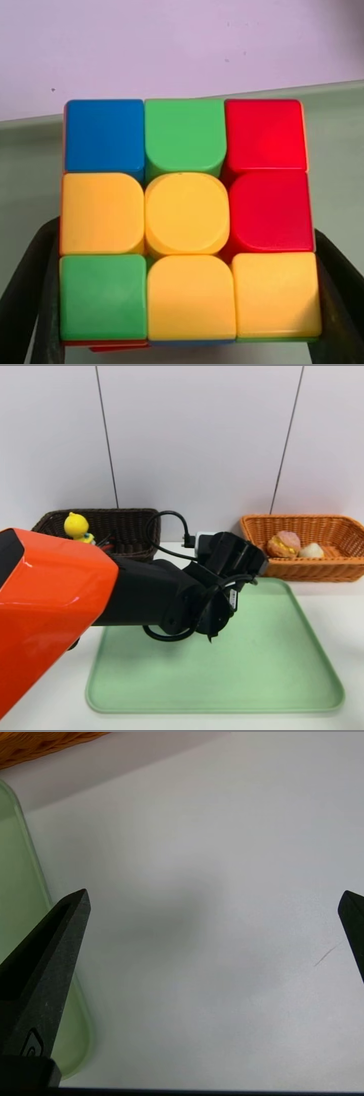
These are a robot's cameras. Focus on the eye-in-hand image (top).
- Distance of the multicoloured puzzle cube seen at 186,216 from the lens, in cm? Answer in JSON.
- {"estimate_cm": 10.4}
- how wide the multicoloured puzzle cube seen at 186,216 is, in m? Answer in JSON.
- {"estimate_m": 0.056}
